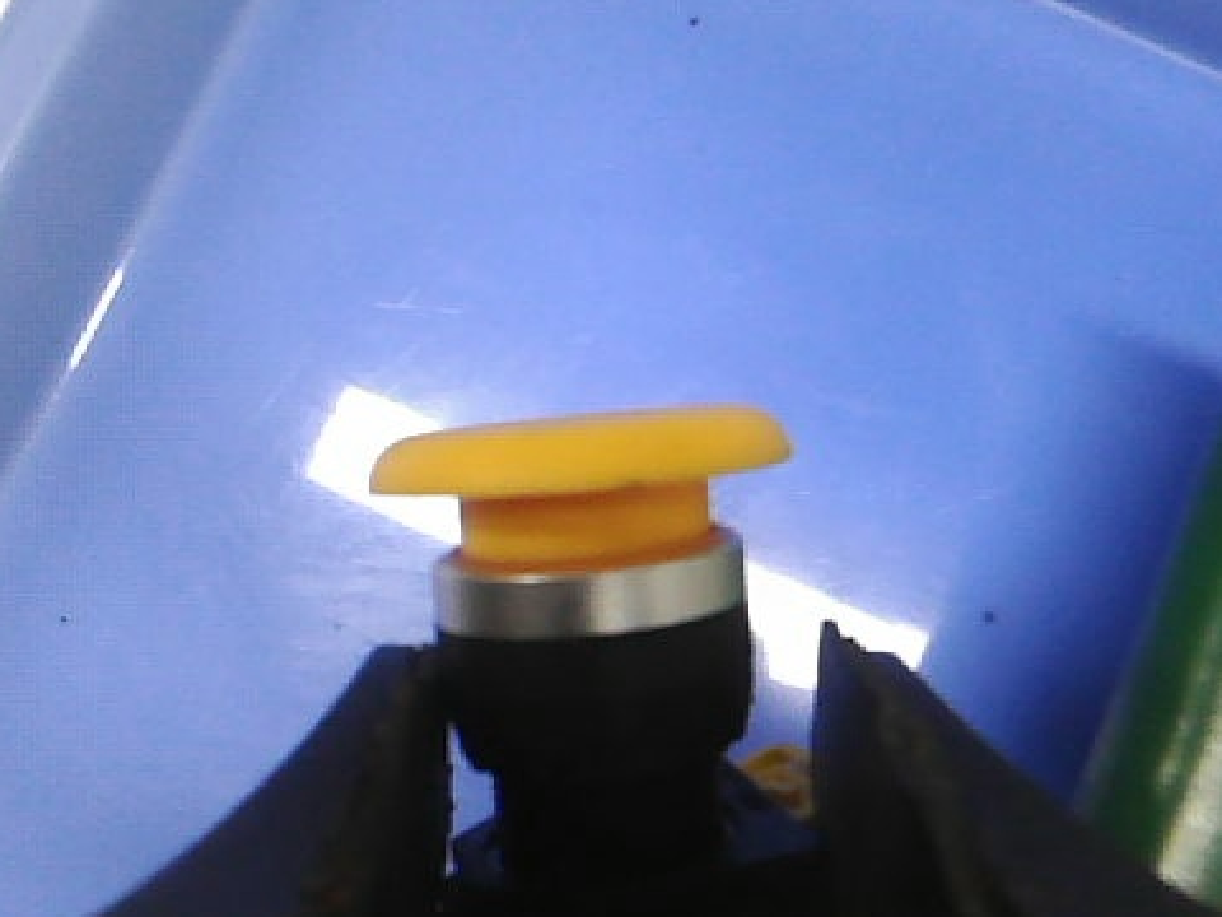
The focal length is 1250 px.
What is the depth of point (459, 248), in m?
0.240
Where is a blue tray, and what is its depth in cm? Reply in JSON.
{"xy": [306, 179], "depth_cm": 24.1}
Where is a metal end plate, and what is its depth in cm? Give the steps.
Pixel: (681, 592)
Edges: (437, 602), (742, 576)
Apparent size = √((742 − 437)² + (602 − 576)²) = 306 px
Actual size ≈ 2.9 cm
Depth = focal length × actual size ÷ apparent size = 1250 × 2.9 ÷ 306 = 11.8 cm
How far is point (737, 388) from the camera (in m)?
0.236
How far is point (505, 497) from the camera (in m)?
0.116
